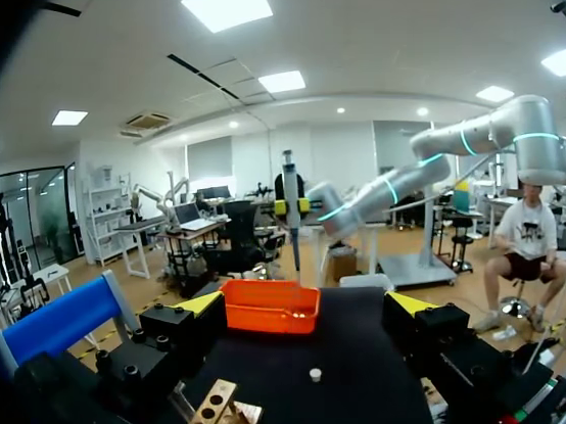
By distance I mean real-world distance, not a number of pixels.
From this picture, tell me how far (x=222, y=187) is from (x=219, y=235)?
2.638m

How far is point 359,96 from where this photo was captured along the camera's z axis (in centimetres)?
322.5

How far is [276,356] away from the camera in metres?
0.421

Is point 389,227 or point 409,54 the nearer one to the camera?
point 409,54

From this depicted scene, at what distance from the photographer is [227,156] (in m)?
5.550

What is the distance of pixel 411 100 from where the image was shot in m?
3.064

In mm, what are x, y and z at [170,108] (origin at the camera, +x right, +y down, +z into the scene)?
(-2024, -1803, 3138)

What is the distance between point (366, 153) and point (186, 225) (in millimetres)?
4346

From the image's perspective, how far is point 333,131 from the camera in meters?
4.907

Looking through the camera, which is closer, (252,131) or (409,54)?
(409,54)

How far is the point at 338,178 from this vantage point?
197.70 inches

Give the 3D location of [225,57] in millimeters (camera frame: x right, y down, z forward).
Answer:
(-701, -1750, 1954)

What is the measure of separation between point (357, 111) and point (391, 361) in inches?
184.04

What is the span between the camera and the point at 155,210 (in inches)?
192.56

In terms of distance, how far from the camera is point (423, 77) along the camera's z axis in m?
2.252

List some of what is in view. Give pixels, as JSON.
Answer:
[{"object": "rack", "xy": [216, 421]}, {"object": "orange bin", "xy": [273, 309]}]

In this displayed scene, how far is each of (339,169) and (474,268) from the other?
3746mm

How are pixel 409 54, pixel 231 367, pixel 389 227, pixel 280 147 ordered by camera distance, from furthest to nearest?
pixel 280 147, pixel 389 227, pixel 409 54, pixel 231 367
